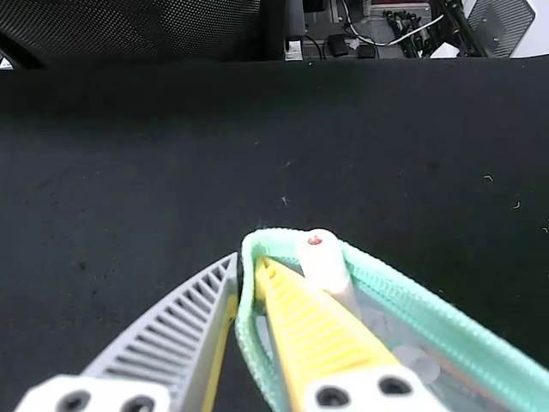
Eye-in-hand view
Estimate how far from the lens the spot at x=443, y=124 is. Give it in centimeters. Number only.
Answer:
31.5
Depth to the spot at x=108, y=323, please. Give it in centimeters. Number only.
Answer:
26.7
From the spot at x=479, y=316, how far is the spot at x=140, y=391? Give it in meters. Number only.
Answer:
0.262
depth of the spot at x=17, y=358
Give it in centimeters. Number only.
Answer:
26.1
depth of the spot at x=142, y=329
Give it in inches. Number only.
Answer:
3.6
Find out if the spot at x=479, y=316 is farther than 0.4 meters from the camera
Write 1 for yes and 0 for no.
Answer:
0
